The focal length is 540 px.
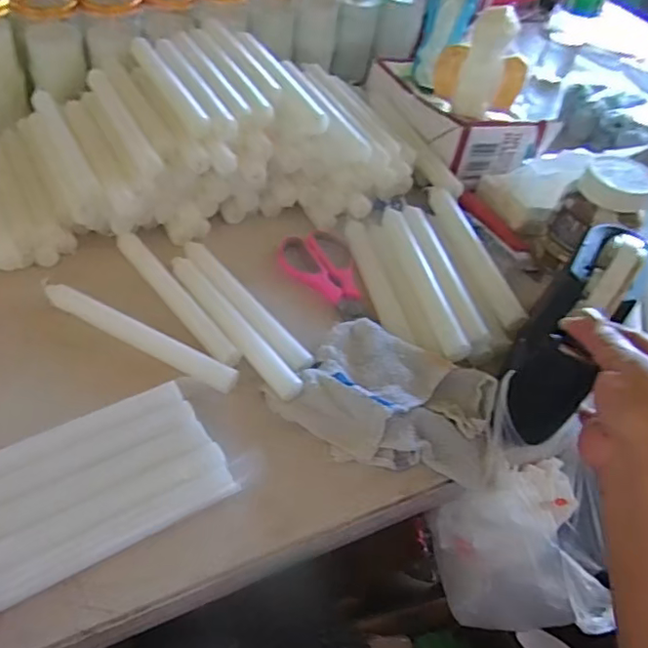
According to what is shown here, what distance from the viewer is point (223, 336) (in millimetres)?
484

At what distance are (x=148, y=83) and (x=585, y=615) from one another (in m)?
0.66

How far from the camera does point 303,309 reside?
53.4 cm

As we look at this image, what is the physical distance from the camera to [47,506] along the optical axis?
13.60 inches

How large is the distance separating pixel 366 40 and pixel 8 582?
87.0 centimetres

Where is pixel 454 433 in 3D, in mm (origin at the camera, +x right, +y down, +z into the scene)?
(105, 93, 457)

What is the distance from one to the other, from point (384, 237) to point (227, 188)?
0.17 m

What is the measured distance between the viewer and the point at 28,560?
0.32 metres

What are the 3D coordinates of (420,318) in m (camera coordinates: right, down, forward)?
(0.087, -0.001, 0.534)

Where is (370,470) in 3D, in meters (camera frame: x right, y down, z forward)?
(0.036, 0.118, 0.426)

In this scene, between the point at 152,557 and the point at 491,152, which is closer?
the point at 152,557

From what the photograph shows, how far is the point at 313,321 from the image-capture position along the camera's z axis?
52.1 centimetres

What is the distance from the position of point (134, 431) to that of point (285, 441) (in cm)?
11.9

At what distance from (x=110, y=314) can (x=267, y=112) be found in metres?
0.26

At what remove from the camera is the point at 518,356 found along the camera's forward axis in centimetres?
50.6

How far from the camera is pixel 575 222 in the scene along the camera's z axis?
24.43 inches

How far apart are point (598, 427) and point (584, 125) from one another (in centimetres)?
61.6

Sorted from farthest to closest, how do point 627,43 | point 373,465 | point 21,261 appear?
point 627,43 → point 21,261 → point 373,465

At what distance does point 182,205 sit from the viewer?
1.904ft

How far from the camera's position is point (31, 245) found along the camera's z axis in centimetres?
51.9

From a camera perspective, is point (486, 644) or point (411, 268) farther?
point (486, 644)

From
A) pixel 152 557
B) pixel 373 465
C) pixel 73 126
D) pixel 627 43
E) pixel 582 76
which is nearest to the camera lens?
pixel 152 557

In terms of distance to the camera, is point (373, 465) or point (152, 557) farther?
point (373, 465)
